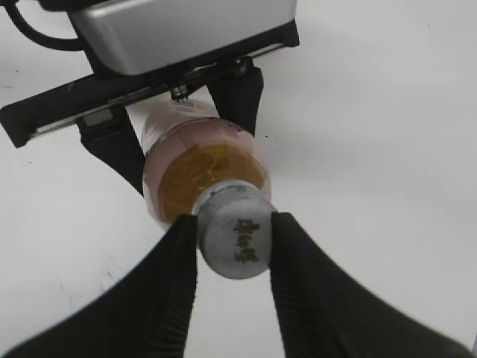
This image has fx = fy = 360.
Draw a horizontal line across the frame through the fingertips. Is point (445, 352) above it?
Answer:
No.
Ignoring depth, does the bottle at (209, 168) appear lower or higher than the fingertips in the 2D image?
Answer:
In the 2D image, the bottle at (209, 168) appears higher than the fingertips.
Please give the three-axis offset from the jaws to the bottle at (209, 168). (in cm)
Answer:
Measured from the fingertips in the gripper frame, the bottle at (209, 168) lies 1.0 centimetres left, 1.4 centimetres up and 2.7 centimetres forward.
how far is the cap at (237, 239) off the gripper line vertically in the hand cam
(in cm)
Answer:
On the wrist cam picture, the cap at (237, 239) is away from where the fingers aim, vertically, by 0.8 centimetres up.
